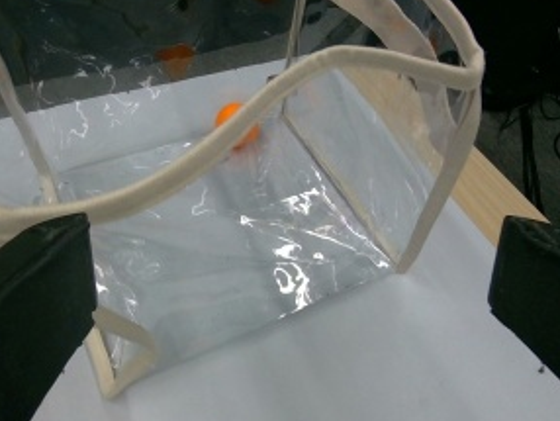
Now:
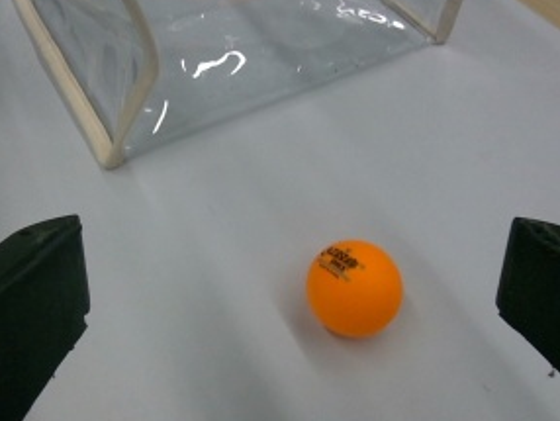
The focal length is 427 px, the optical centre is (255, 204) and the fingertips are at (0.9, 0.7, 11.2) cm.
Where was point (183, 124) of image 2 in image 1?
[174, 353]
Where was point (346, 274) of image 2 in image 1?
out of view
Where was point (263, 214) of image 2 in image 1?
out of view
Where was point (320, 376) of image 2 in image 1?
out of view
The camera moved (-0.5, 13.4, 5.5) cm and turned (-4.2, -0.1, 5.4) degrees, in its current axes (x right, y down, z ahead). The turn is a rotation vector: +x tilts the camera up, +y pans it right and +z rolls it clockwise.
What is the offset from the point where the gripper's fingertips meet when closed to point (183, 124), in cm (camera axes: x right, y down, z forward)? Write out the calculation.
In image 1: (174, 353)
Lens distortion: small
Corrected for the turn = (174, 353) rotated by (4.2, 0.1, -5.4) degrees = (189, 325)
Shift in y = 325 - 124 = 201 px
Pixels from centre = 325 - 204 = 121 px
Depth = (focal length × move down - pixels from centre × move ahead) / shift = (427 × 13.4 - 121 × 5.5) / 201 = (5721.8 - 665.5) / 201 = 5056.3 / 201 = 25.2 cm
Right of the camera = (x - centre x) × depth / focal length = (183 - 255) × 25.2 / 427 = -4.2 cm
Down from the camera = (y - centre y) × depth / focal length = (124 - 204) × 25.2 / 427 = -4.7 cm
Offset = (right, down, depth) - fingertips = (-4.2, -4.7, 25.2) - (0.9, 0.7, 11.2) = (-5.1, -5.4, 14.0) cm
Between the fingers? no
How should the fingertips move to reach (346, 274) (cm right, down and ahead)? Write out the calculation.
In image 1: out of view, so can't triangulate
Estimated depth ≈ 16.4 cm
Right of the camera = (x - centre x) × depth / focal length = (346 - 255) × 16.4 / 427 = 3.5 cm
Down from the camera = (y - centre y) × depth / focal length = (274 - 204) × 16.4 / 427 = 2.7 cm
Offset = (right, down, depth) - fingertips = (3.5, 2.7, 16.4) - (0.9, 0.7, 11.2) = (2.6, 2.0, 5.2) cm
Between the fingers? no
